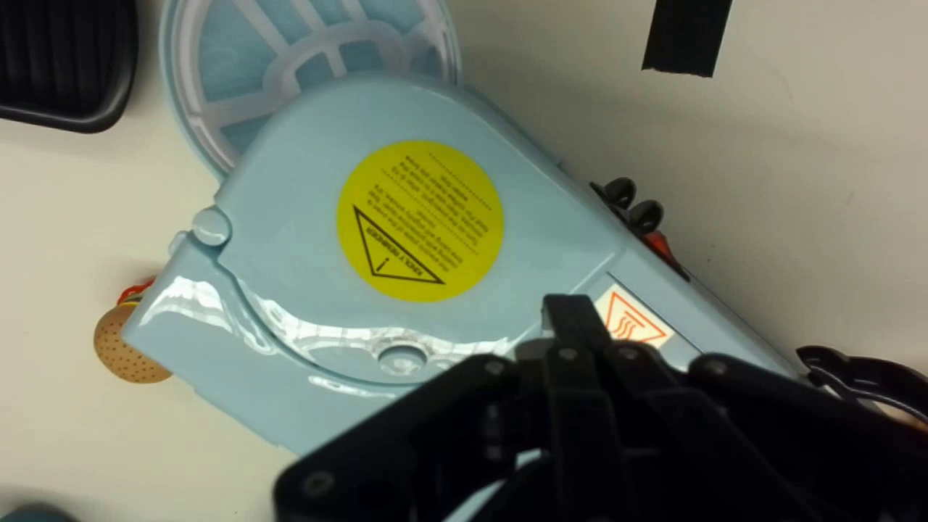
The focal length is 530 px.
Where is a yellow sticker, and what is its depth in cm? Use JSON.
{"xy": [420, 207], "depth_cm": 20.8}
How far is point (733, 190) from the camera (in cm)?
40.7
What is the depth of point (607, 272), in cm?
21.9
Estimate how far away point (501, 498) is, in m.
0.087
